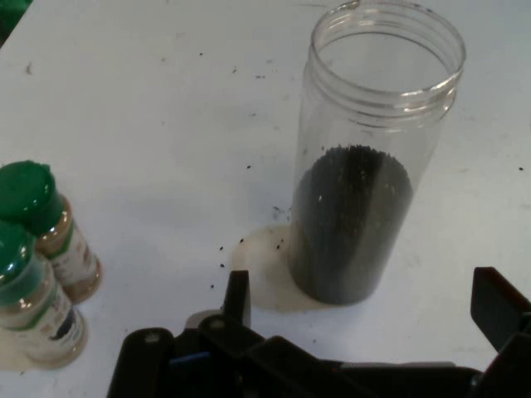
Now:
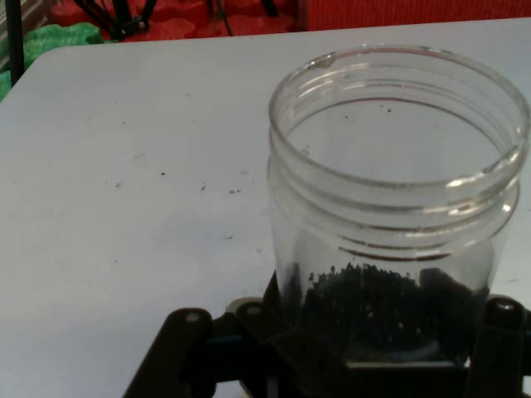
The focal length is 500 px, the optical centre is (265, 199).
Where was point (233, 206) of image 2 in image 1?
[258, 90]
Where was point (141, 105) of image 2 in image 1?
out of view
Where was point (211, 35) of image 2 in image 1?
out of view
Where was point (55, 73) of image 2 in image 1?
out of view
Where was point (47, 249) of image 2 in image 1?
[109, 108]
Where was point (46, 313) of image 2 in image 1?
[113, 156]
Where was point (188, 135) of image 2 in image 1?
[223, 21]
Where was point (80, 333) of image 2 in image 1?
[140, 173]
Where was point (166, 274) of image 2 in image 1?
[203, 137]
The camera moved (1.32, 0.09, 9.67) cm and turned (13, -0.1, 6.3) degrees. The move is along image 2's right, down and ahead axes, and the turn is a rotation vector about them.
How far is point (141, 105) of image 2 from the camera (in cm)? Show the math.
Same point in image 1: out of view, so can't triangulate
Estimated depth ≈ 50.4 cm
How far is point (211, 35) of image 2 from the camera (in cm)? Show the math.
Same point in image 1: out of view, so can't triangulate
Estimated depth ≈ 81.1 cm
